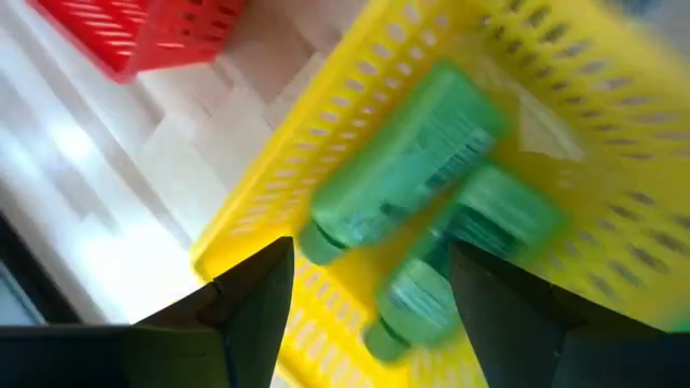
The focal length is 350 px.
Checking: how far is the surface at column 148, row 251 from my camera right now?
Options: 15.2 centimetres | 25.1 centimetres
25.1 centimetres
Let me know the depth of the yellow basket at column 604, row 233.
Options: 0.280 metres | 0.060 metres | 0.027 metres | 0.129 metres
0.129 metres
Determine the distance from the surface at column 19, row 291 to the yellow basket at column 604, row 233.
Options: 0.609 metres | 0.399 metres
0.399 metres
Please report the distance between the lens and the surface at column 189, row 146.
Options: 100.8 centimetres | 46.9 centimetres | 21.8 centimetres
21.8 centimetres
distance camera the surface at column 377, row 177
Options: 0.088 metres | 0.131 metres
0.131 metres
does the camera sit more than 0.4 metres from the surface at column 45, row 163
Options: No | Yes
No
